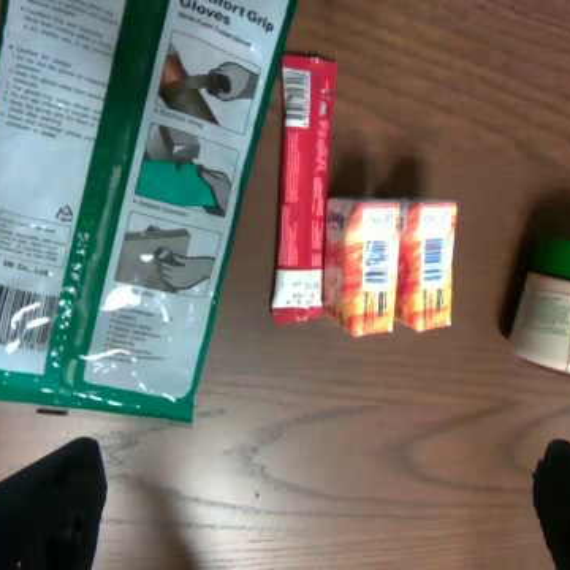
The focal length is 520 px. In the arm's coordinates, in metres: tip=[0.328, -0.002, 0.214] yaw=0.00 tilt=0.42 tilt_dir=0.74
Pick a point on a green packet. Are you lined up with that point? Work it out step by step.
Green packet: pixel (130, 87)
Going straight down, the gripper lands at: (198, 282)
Offset right in the image ≈ -0.031 m
Offset up in the image ≈ 0.102 m
Image right, in the arm's axes = (cos(yaw), sin(yaw)) = (cos(0.00), sin(0.00)) = (1.000, 0.000)
Image up, in the arm's axes = (-sin(yaw), cos(yaw)) = (0.000, 1.000)
Move = offset right × image right + offset up × image up = -0.031 × (1.000, 0.000) + 0.102 × (0.000, 1.000) = (-0.031, 0.102) m
Goal = tip + move = (0.328, -0.002) + (-0.031, 0.102) = (0.297, 0.100) m
Distance to move = √((-0.031)² + 0.102²) = 0.107 m
Lined up (within 0.02 m)? 0.107 ≥ 0.02, so no
